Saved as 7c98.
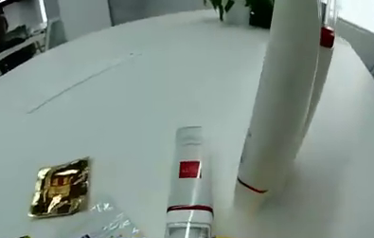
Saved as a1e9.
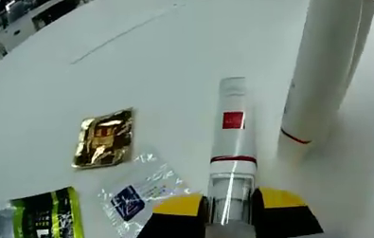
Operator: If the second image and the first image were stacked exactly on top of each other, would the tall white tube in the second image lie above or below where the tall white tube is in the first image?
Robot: above
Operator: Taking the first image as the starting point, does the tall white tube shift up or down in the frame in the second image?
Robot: up
